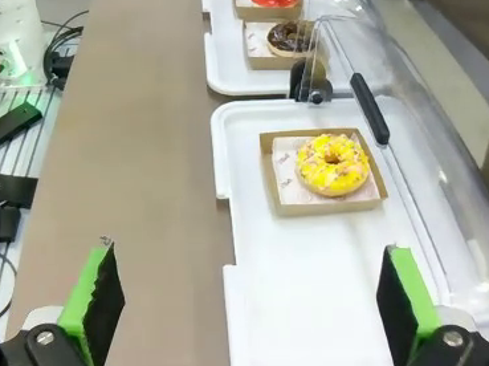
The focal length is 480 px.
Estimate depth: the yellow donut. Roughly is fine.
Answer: Looking through the camera, the yellow donut is about 59cm away.
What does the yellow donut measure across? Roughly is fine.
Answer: Edge to edge, the yellow donut spans 9cm.
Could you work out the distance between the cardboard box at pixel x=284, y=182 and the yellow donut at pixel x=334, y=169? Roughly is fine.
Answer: Measured in 3D, the distance from the cardboard box at pixel x=284, y=182 to the yellow donut at pixel x=334, y=169 is 7cm.
